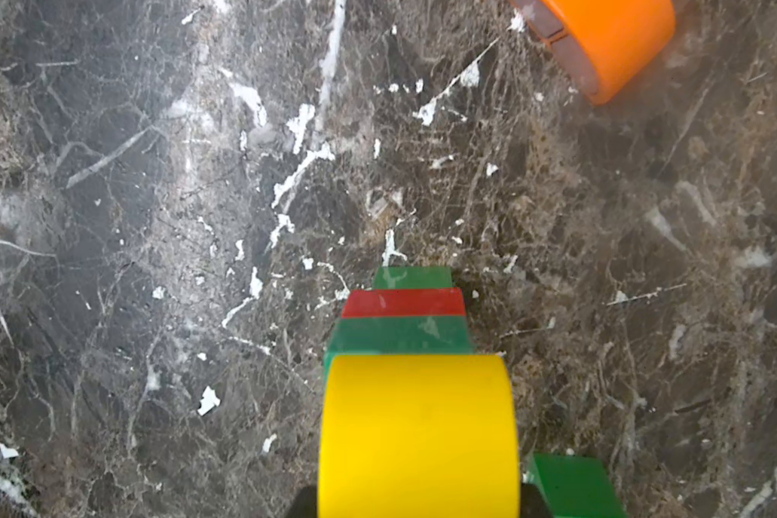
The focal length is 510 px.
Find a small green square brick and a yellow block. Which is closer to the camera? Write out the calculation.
Small green square brick: pixel (573, 482), depth ~ 22.0 cm
Yellow block: pixel (417, 436), depth ~ 8.3 cm
Depths: 8.3 < 22.0
Closer to the camera: yellow block
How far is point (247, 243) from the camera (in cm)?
22.1
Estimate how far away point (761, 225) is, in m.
0.215
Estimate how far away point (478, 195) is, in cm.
21.5
